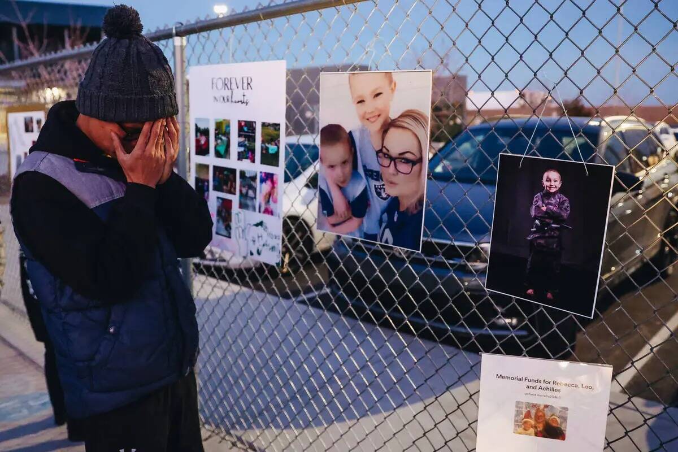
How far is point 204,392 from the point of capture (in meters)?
3.61

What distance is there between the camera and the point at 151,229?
1688 millimetres

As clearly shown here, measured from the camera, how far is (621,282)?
5.94 metres

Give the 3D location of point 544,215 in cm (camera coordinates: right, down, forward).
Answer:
(61, -3, 164)

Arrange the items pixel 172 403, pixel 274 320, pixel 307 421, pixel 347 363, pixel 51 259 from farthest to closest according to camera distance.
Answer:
pixel 274 320, pixel 347 363, pixel 307 421, pixel 172 403, pixel 51 259

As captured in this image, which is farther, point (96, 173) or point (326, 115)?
point (326, 115)

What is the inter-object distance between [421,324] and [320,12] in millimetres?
2749

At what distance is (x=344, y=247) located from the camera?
14.9 ft

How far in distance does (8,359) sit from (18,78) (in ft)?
10.3

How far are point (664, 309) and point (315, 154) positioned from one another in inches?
159

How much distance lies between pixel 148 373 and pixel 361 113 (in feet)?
3.93

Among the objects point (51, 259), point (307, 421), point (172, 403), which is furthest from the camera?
point (307, 421)

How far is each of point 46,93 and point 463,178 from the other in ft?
12.6

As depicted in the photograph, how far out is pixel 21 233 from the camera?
1.67 m

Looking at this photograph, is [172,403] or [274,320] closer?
[172,403]

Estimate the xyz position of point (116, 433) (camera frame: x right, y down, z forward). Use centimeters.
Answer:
(-74, 69, 185)

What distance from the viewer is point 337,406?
353cm

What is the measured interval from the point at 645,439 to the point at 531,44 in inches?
102

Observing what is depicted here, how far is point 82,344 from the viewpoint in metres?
1.75

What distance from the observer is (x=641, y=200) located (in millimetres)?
4906

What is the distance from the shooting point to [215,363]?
4.34 m

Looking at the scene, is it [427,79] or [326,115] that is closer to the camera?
[427,79]

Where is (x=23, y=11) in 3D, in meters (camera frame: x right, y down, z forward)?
(-14.74, -10.02, 25.94)
